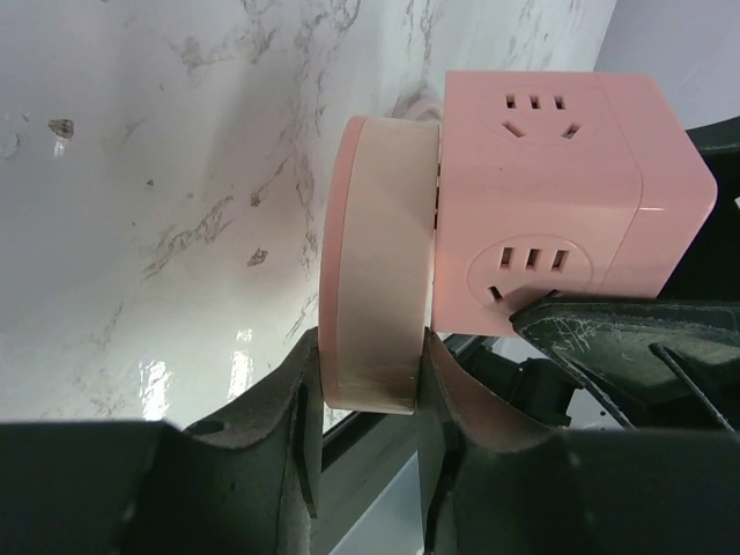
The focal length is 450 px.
quick q: the spot at pixel 335,516 under 300 millimetres from the cam?
=> nope
Estimate depth: the spot at pixel 553,421. Report lengths in millimeters.
=> The spot at pixel 553,421 sits about 534 millimetres away.
Find the distance between the spot at pixel 698,96 and the camera. Report lengths in millimeters.
=> The camera is 689 millimetres from the spot at pixel 698,96.
What's the distance between the spot at pixel 335,516 and the spot at pixel 452,384, in millimeters?
=> Approximately 332 millimetres.
Estimate depth: the spot at pixel 452,384. Report lengths in millimeters.
=> 94 millimetres.
does the spot at pixel 34,185 exceed 80 millimetres in distance from the camera
=> yep
Tell me if the spot at pixel 8,102 is nearer to the camera than 200 millimetres.
=> yep
